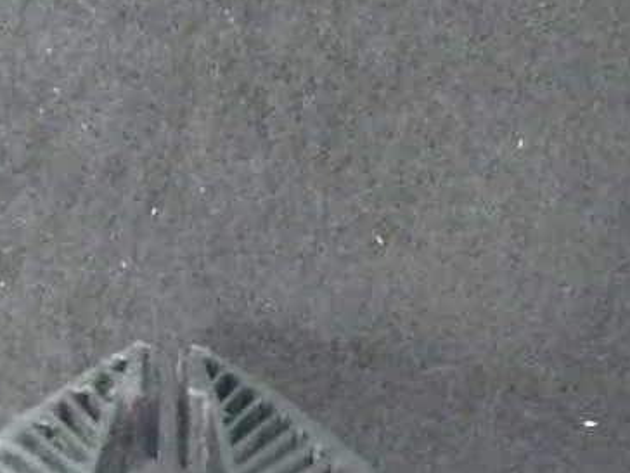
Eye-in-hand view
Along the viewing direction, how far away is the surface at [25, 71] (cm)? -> It's roughly 14.7cm from the lens.
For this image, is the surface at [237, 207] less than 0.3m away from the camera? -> yes
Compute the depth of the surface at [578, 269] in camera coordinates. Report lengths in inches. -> That's 6.0in.
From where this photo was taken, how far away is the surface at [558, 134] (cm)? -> It's about 15.4cm away.
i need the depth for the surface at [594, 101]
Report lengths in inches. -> I'd estimate 6.1in.
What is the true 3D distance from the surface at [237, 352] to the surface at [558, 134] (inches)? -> About 2.8in.
